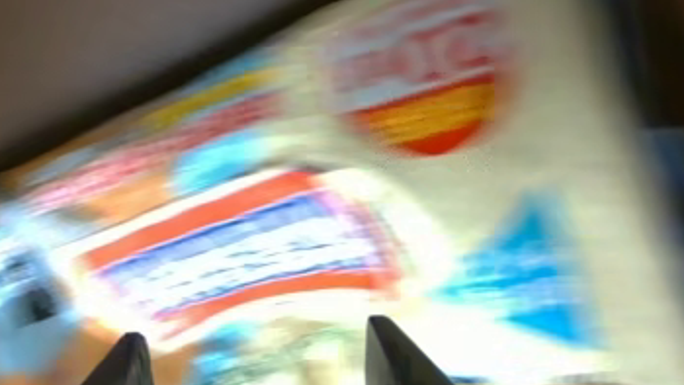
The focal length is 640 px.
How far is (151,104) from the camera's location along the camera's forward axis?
0.607 ft

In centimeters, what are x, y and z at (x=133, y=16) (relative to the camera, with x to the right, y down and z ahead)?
(-6.1, -5.2, 17.8)

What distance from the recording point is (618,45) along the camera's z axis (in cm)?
16.2

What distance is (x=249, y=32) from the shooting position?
17.5cm

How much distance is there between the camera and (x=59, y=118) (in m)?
0.195

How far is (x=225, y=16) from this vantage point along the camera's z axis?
0.174 m

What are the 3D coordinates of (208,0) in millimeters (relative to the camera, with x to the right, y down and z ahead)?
(-38, -54, 173)

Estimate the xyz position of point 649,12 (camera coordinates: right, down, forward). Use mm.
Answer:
(71, -43, 159)

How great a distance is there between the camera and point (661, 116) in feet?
0.552

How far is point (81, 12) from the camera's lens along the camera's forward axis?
0.180 metres

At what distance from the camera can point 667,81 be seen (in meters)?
0.165

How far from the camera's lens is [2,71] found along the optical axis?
0.630 feet
